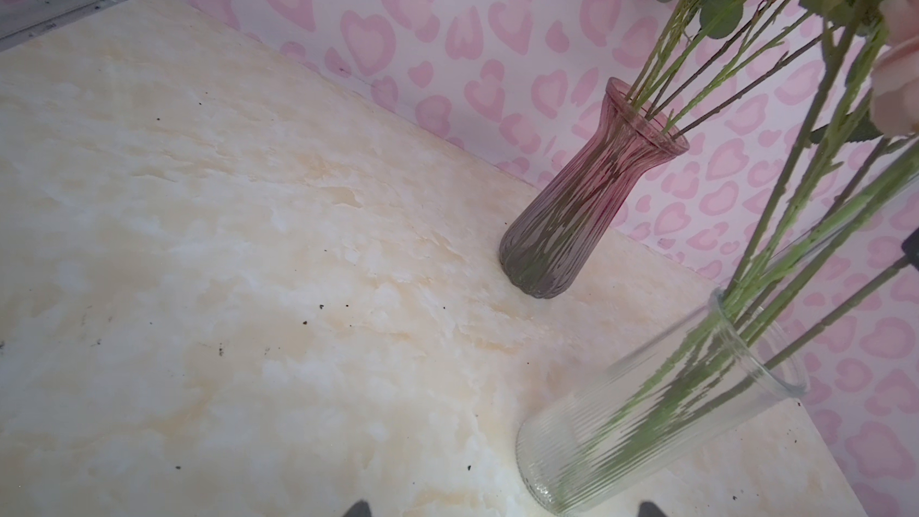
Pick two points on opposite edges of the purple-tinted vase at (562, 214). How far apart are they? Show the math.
True size: about 21.0 cm
Edge pixels: (508, 278), (645, 117)
Apparent size = sqrt((645 - 508)^2 + (278 - 117)^2) = 211 px
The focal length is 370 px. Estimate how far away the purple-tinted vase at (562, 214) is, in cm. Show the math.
Depth = focal length * true size / apparent size = 370 * 21.0 / 211 = 36.8 cm
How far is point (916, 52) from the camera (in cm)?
12.1
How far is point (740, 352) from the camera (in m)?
0.184
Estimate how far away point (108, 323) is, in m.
0.227
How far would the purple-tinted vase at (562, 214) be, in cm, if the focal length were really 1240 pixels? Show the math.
Depth = focal length * true size / apparent size = 1240 * 21.0 / 211 = 123.4 cm
